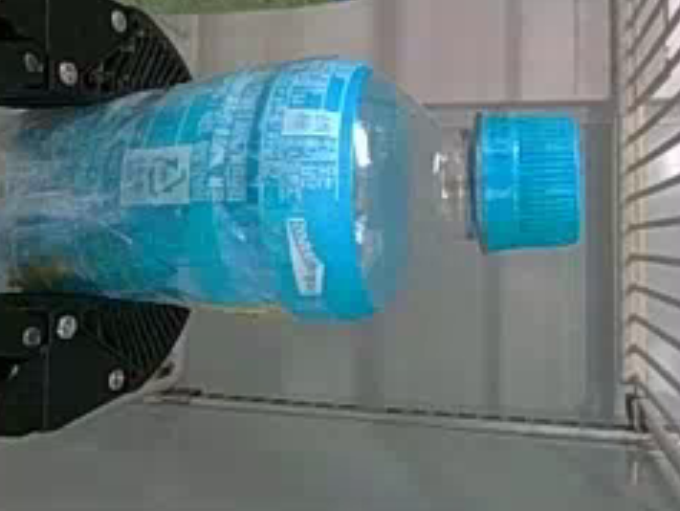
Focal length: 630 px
Determine the physical width of the bright blue cap seen at (529, 159). I need it in inches. Return JSON. -> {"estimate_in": 0.9}
Compute the depth of the bright blue cap seen at (529, 159) in camera coordinates. I need it in inches. Return JSON. -> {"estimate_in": 5.5}
How far off is the blue bottle seen at (239, 190) from whoever took this picture in inches? Return JSON. -> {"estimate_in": 4.9}
